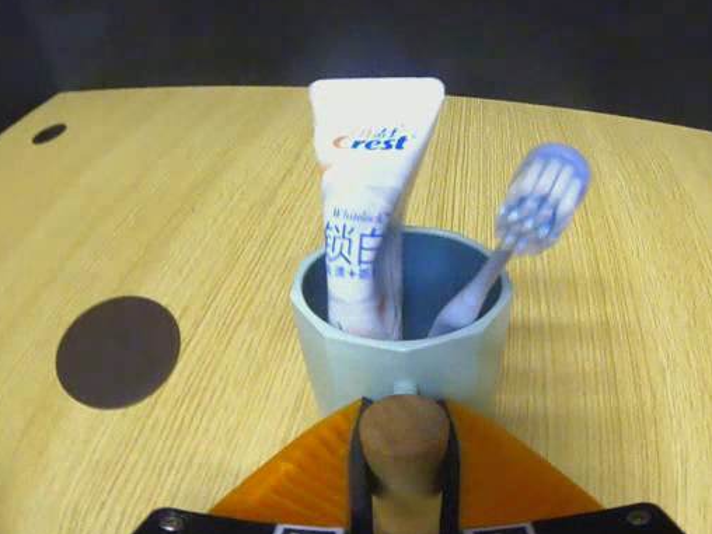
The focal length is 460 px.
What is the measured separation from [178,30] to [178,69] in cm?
6.6

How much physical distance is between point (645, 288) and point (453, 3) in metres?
0.32

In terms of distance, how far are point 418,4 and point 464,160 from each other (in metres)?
0.17

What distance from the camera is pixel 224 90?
487mm

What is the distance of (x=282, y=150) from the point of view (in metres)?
0.38

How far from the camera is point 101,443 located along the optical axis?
0.20m

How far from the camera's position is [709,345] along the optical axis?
8.23 inches

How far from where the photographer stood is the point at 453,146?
14.70 inches

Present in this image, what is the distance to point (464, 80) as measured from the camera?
41.4cm

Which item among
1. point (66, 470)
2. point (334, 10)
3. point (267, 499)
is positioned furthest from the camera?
point (334, 10)

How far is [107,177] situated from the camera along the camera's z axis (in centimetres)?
37.9

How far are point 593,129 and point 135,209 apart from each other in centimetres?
43.4

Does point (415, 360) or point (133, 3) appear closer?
point (415, 360)

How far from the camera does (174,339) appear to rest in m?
0.25

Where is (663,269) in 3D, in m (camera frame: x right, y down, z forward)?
(0.208, 0.008, 0.256)

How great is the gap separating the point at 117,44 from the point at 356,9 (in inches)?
12.79

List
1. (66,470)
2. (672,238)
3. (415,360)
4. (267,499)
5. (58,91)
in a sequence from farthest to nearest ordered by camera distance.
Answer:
1. (58,91)
2. (672,238)
3. (66,470)
4. (415,360)
5. (267,499)

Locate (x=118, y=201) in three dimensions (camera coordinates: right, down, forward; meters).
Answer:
(-0.209, -0.059, 0.351)

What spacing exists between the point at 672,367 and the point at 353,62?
1.389 feet

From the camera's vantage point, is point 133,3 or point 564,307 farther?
point 133,3

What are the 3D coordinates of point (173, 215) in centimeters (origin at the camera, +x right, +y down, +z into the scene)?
(-14.4, -4.3, 33.2)

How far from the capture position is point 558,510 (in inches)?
3.15

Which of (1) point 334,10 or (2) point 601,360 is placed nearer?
(2) point 601,360
